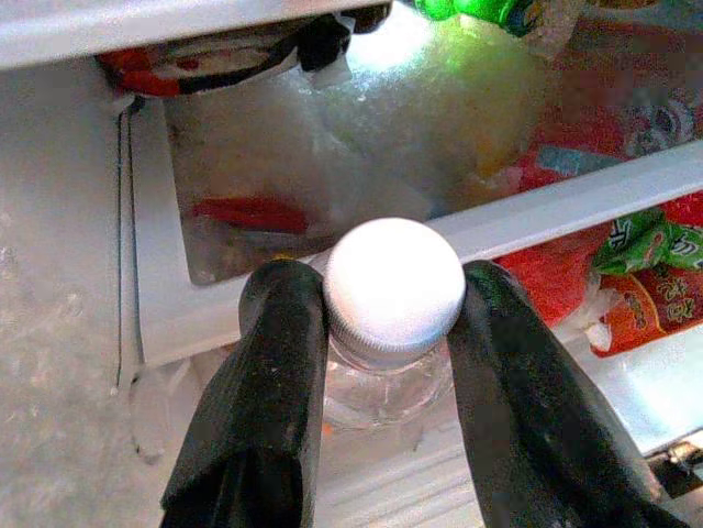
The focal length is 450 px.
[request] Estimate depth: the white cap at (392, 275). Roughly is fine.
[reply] 3 inches
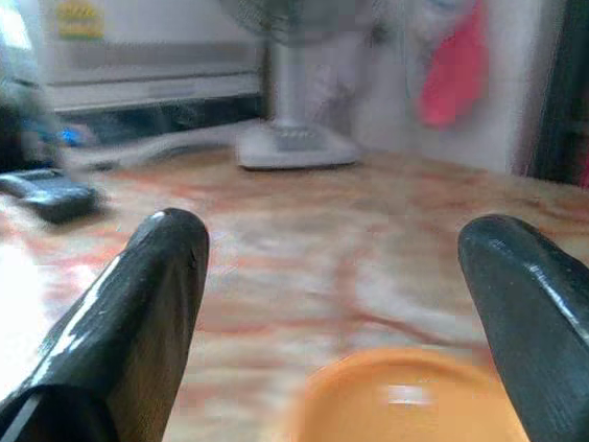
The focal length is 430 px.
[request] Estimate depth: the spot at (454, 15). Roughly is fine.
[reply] 31 inches
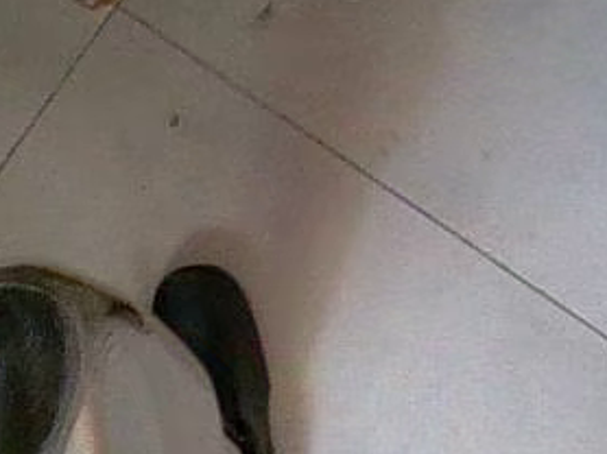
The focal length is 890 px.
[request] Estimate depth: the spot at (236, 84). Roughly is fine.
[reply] 23 inches
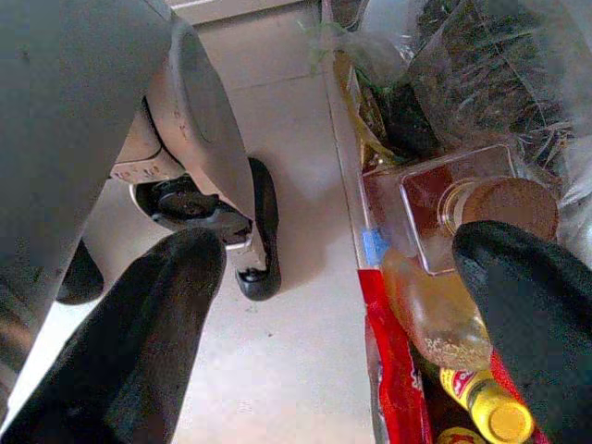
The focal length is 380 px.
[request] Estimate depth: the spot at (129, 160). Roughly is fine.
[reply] 9 inches
